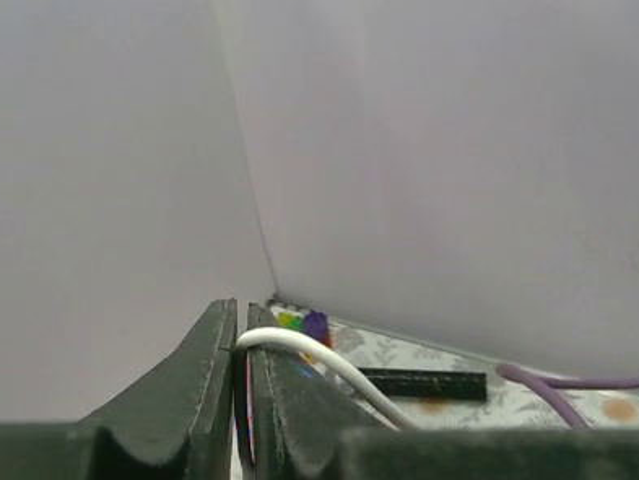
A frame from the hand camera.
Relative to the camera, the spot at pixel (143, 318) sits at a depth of 95 centimetres.
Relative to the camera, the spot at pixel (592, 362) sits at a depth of 95 centimetres.
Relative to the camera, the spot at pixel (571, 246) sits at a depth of 88 centimetres.
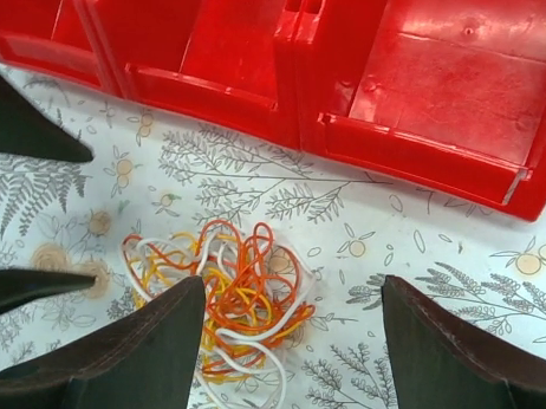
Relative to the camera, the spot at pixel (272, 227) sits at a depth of 28 centimetres.
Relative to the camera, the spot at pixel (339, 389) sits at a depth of 26 centimetres.
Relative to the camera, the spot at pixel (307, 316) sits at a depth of 26 centimetres.
